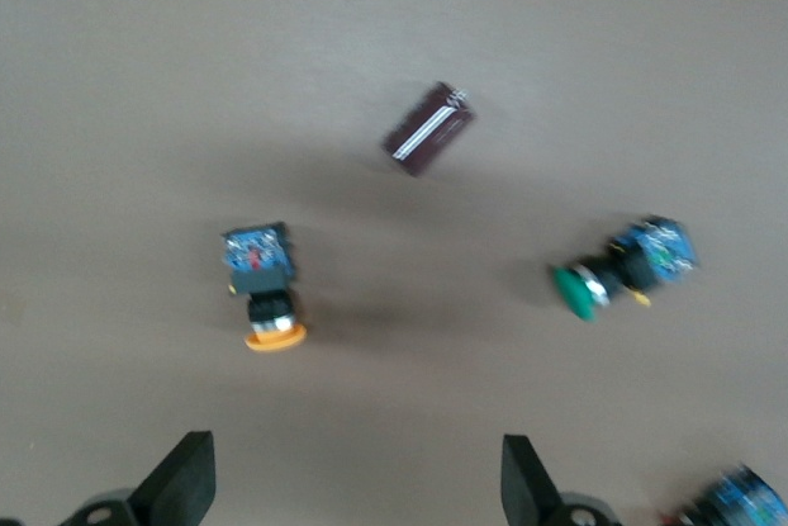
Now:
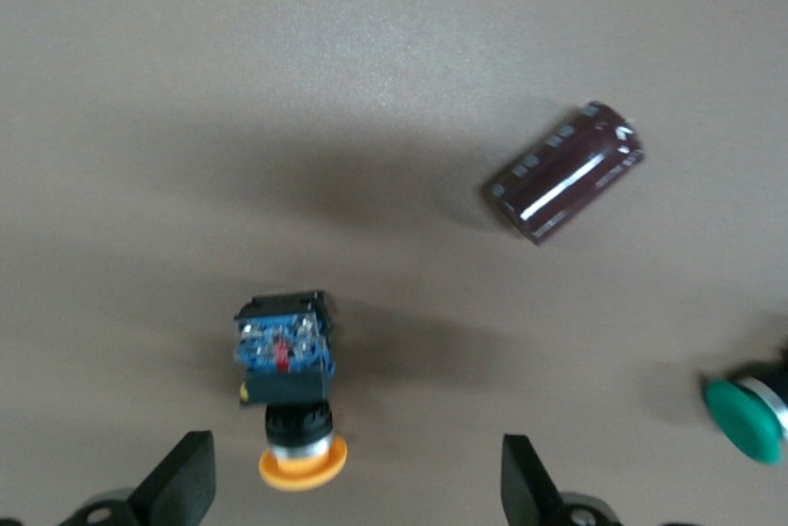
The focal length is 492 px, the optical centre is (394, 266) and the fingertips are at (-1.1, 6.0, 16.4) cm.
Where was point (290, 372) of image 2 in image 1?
[260, 269]
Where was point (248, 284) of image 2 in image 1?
[233, 219]
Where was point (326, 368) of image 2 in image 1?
[284, 267]
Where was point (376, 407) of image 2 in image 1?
[326, 303]
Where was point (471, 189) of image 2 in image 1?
[371, 144]
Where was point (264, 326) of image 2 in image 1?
[241, 239]
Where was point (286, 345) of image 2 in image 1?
[256, 251]
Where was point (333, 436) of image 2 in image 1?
[296, 320]
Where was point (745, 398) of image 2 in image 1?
[571, 276]
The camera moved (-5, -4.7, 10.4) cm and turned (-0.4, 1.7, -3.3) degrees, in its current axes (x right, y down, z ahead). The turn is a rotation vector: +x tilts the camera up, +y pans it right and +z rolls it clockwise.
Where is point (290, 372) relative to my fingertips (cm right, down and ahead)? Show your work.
Match in image 1: (260, 269)
Lens distortion: small
Without the rotation = (260, 269) rotated by (0.4, -1.7, 3.3) degrees = (244, 257)
Disparity in y = 257 − 372 = -115 px
Pixels from centre = 257 − 266 = -9 px
Depth = (focal length × move down − pixels from centre × move ahead) / disparity = (492 × (-4.7) − (-9) × 10.4) / (-115) = (-2312.4 − (-93.6)) / (-115) = -2218.8 / (-115) = 19.3 cm
Right of the camera = (x − centre x) × depth / focal length = (290 − 394) × 19.3 / 492 = -4.1 cm
Down from the camera = (y − centre y) × depth / focal length = (372 − 266) × 19.3 / 492 = 4.2 cm
Offset = (right, down, depth) − fingertips = (-4.1, 4.2, 19.3) − (-1.1, 6.0, 16.4) = (-3.0, -1.8, 2.9) cm
Between the fingers? no
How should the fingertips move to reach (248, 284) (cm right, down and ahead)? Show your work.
Match in image 1: (233, 219)
Lens distortion: small
Without the rotation = (233, 219) rotated by (0.4, -1.7, 3.3) degrees = (220, 205)
Disparity in y = 205 − 284 = -79 px
Pixels from centre = 205 − 266 = -61 px
Depth = (focal length × move down − pixels from centre × move ahead) / disparity = (492 × (-4.7) − (-61) × 10.4) / (-79) = (-2312.4 − (-634.4)) / (-79) = -1678 / (-79) = 21.2 cm
Right of the camera = (x − centre x) × depth / focal length = (248 − 394) × 21.2 / 492 = -6.3 cm
Down from the camera = (y − centre y) × depth / focal length = (284 − 266) × 21.2 / 492 = 0.8 cm
Offset = (right, down, depth) − fingertips = (-6.3, 0.8, 21.2) − (-1.1, 6.0, 16.4) = (-5.2, -5.2, 4.8) cm
Between the fingers? no
